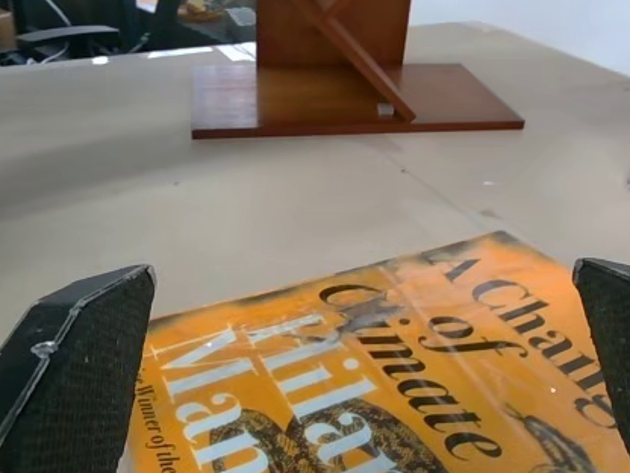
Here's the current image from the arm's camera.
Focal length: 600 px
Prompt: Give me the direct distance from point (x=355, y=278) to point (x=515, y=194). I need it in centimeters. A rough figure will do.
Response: They're about 18 cm apart.

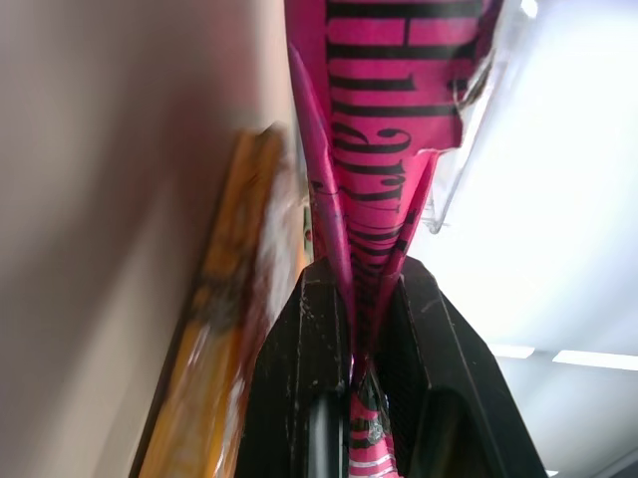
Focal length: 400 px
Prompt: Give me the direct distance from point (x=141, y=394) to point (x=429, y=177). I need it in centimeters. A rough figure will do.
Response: They're about 9 cm apart.

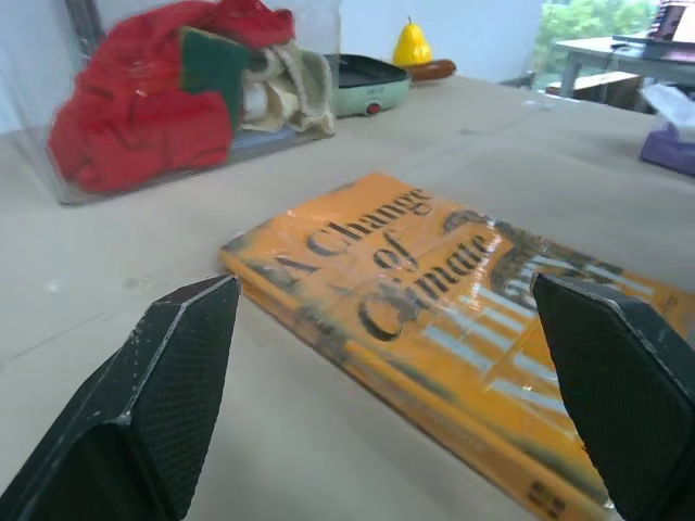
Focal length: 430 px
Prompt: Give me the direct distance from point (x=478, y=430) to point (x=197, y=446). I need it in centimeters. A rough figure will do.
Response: They're about 11 cm apart.

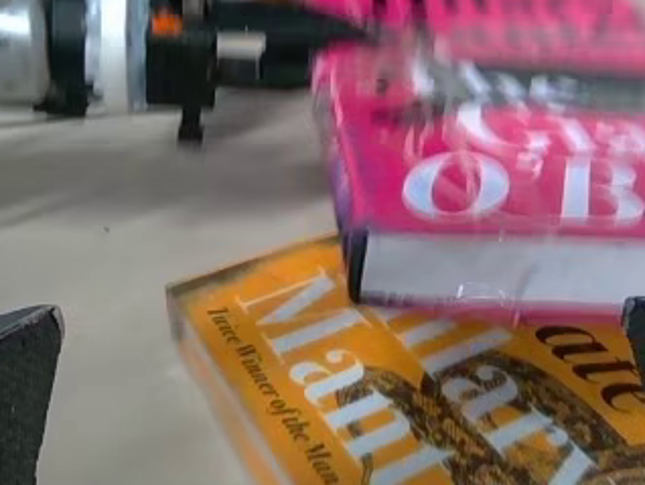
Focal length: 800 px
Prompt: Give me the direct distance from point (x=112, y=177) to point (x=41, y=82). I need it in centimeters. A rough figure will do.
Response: They're about 6 cm apart.

